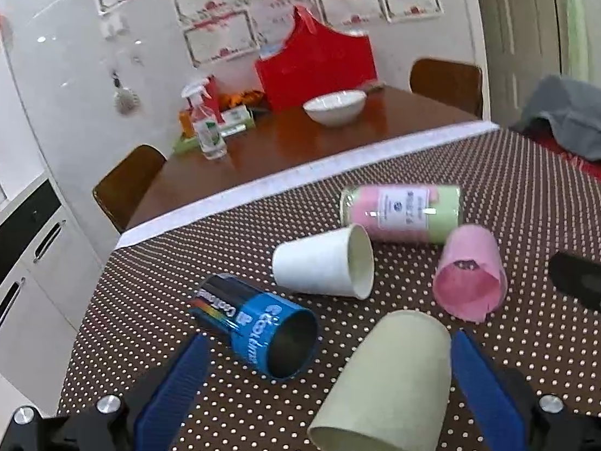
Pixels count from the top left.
Suppose the pink cup located at <471, 283> is dragged straight away from the white paper cup located at <335, 261>. Which way does it move in the camera's view, right or left?
Answer: right
A gripper starting at the camera moves straight at a fixed speed. Which of the white strip or the white paper cup located at <335, 261> takes more time to reach?
Answer: the white strip
Mirror the photo across its vertical centre line. From the white strip, which way is the pink cup located at <471, 283> now, left or right?
Answer: left
In a depth map where nearer surfaces are rendered brighter, which of the white strip or the white paper cup located at <335, 261> would appear darker?
Answer: the white strip
